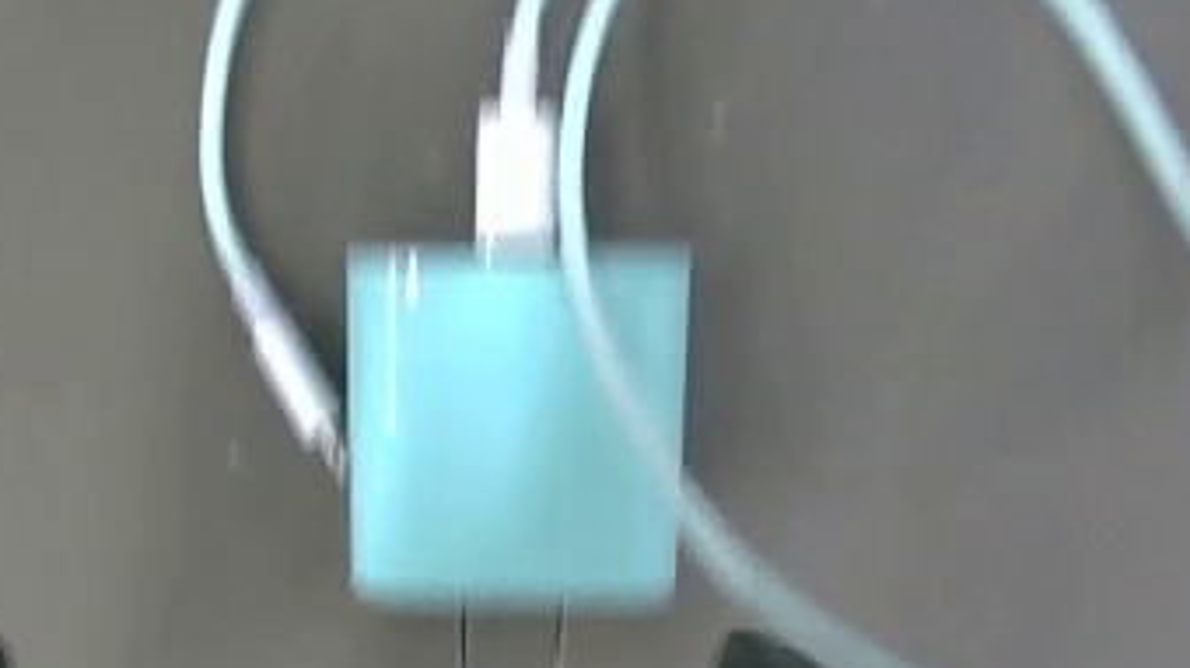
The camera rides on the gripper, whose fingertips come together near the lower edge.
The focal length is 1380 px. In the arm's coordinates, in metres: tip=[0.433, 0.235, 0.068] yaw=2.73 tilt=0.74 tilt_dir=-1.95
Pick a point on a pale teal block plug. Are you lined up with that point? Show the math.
Pale teal block plug: pixel (519, 470)
Where the gripper would land if it went straight down: (374, 574)
Error right in the picture ≈ 0.018 m
Error up in the picture ≈ 0.019 m
Picture right, in the arm's axes = (cos(yaw), sin(yaw)) = (cos(2.73), sin(2.73)) = (-0.916, 0.400)
Picture up, in the arm's axes = (-sin(yaw), cos(yaw)) = (-0.400, -0.916)
Move = error right · picture right + error up · picture up = 0.018 · (-0.916, 0.400) + 0.019 · (-0.400, -0.916) = (-0.024, -0.010) m
Goal = tip + move = (0.433, 0.235) + (-0.024, -0.010) = (0.409, 0.225) m
Length of the move = √((-0.024)² + (-0.010)²) = 0.026 m
Lined up (within 0.02 m)? 0.026 ≥ 0.02, so no
